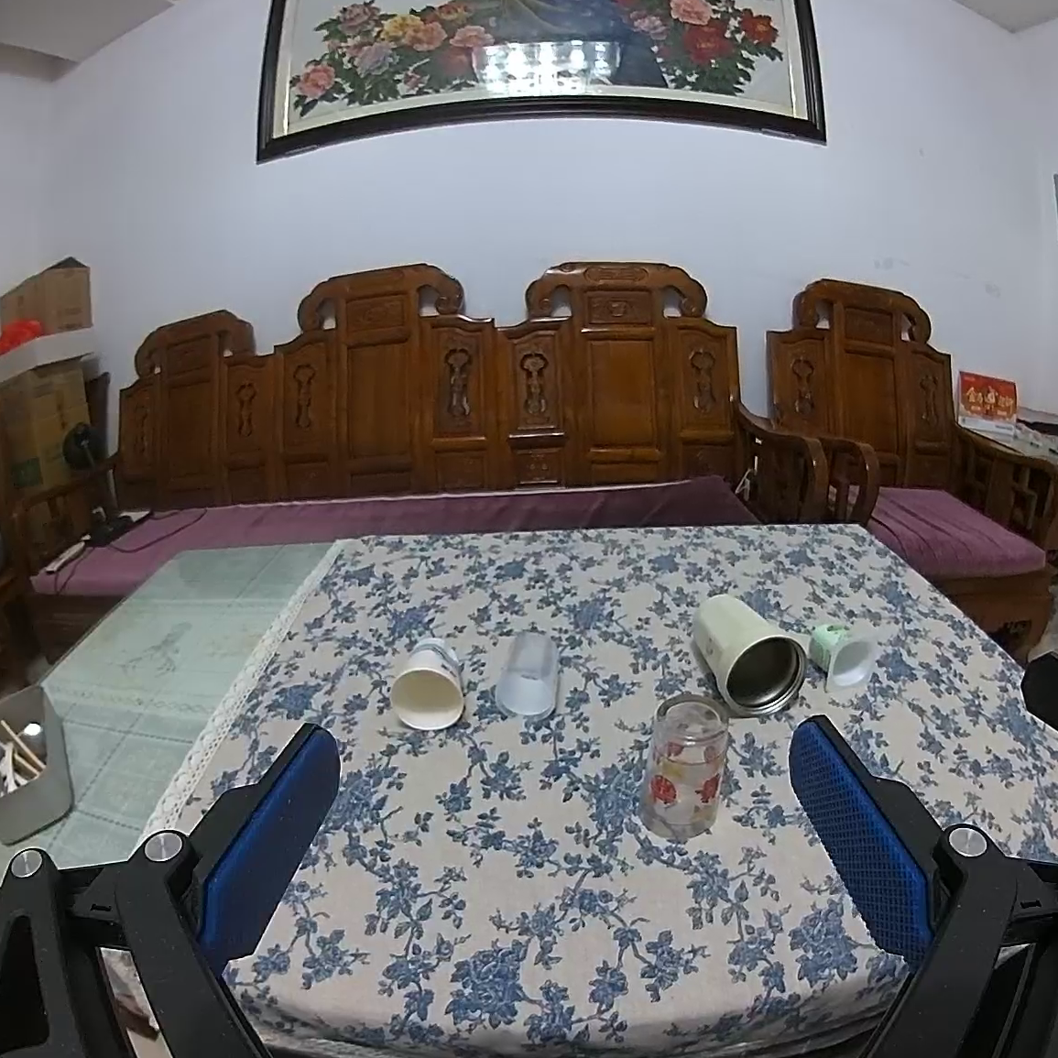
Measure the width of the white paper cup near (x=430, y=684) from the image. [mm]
I'd put it at 70mm.
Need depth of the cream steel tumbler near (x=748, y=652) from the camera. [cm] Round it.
The depth is 54cm.
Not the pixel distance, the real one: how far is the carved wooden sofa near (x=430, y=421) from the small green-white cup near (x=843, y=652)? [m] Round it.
It comes to 1.34m.
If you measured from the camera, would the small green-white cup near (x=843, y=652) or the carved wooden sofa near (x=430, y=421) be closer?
The small green-white cup is closer to the camera.
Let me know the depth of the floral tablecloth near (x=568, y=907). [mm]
It's roughly 348mm from the lens.
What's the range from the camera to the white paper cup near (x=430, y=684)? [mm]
Approximately 517mm.
